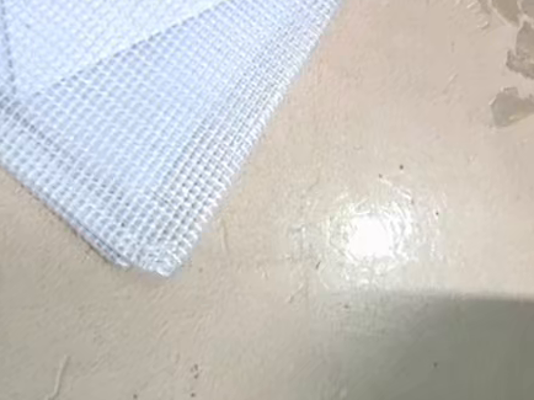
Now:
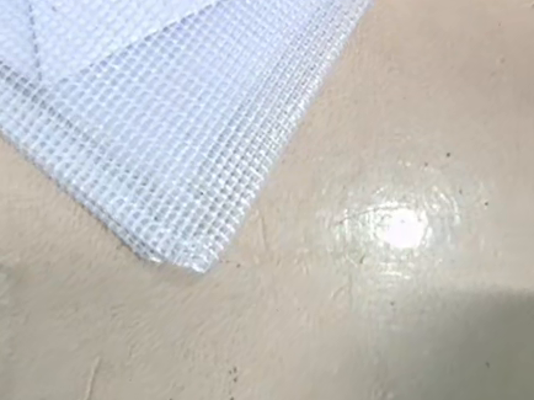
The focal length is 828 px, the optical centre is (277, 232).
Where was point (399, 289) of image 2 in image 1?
[352, 293]
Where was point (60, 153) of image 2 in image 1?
[33, 162]
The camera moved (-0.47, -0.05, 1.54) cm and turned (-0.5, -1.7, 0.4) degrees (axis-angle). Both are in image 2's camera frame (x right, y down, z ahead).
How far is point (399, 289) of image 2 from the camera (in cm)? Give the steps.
Same point in image 1: (352, 293)
Lens distortion: small
Corrected for the turn = (352, 293) rotated by (0.5, 1.7, -0.4) degrees = (377, 285)
Disparity in x = 377 − 399 = -22 px
Pixels from centre = 377 − 277 = 100 px
Depth = (focal length × move right − pixels from centre × move ahead) / disparity = (828 × (-0.47) − 100 × 1.54) / (-22) = (-389.16 − 154) / (-22) = -543.16 / (-22) = 24.7 cm
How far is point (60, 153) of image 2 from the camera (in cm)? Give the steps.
Same point in image 1: (33, 162)
Lens distortion: small
Corrected for the turn = (33, 162) rotated by (0.5, 1.7, -0.4) degrees = (59, 157)
Disparity in y = 157 − 153 = 4 px, too small to triangulate
Estimated depth ≈ 21.9 cm
